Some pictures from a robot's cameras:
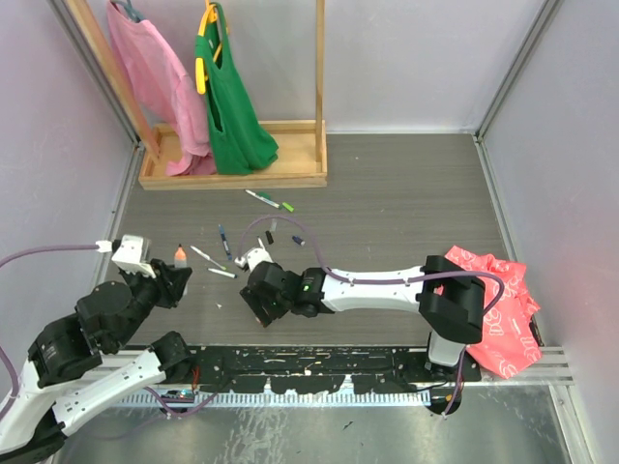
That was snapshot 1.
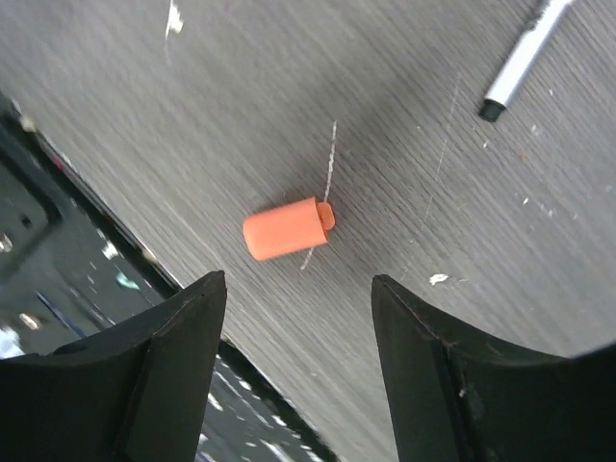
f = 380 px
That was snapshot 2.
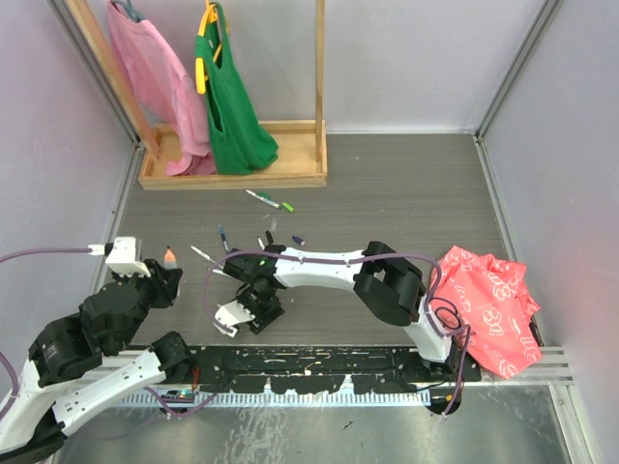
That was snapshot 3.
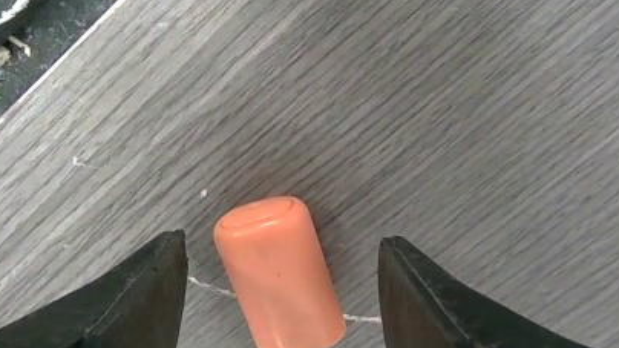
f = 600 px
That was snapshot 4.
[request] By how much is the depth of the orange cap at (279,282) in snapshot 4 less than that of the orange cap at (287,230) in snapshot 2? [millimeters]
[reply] 43 millimetres.
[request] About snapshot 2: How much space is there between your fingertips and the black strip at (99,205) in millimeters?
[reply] 138 millimetres.
